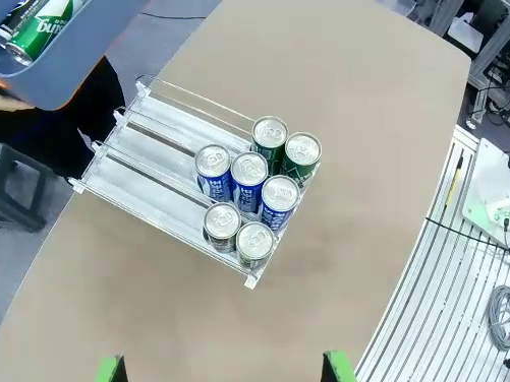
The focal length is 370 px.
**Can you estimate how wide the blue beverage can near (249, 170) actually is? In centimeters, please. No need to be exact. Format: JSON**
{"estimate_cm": 4}

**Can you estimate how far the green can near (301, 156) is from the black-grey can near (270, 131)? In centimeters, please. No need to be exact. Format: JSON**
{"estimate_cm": 6}

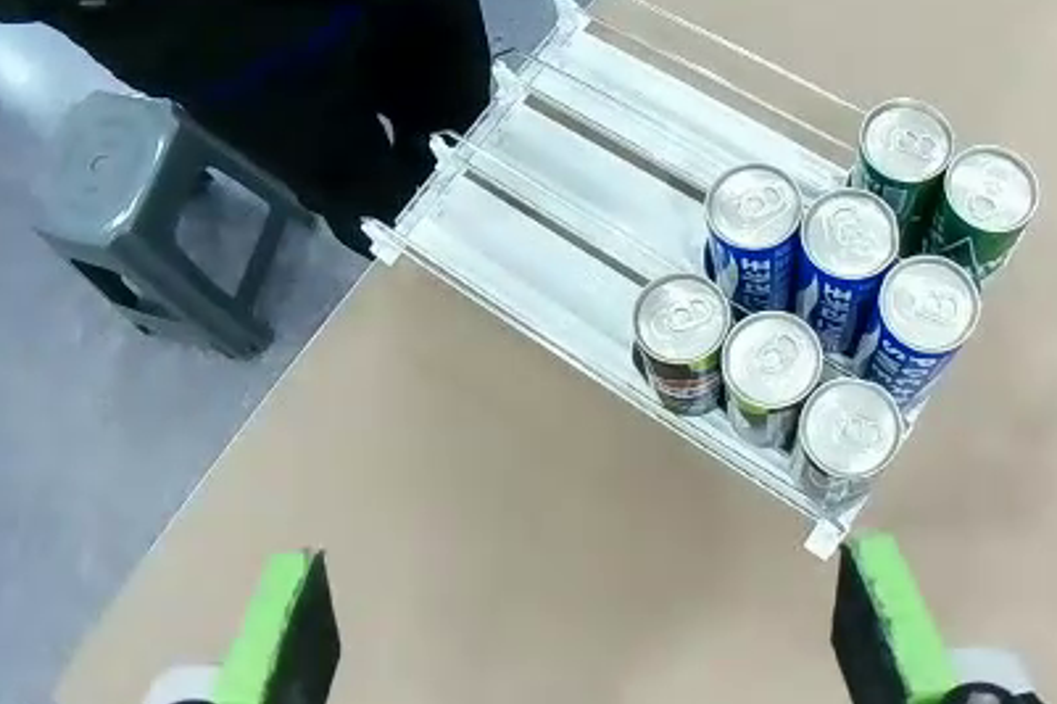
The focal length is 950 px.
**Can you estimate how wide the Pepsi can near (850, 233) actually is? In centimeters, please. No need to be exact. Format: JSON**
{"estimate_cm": 4}

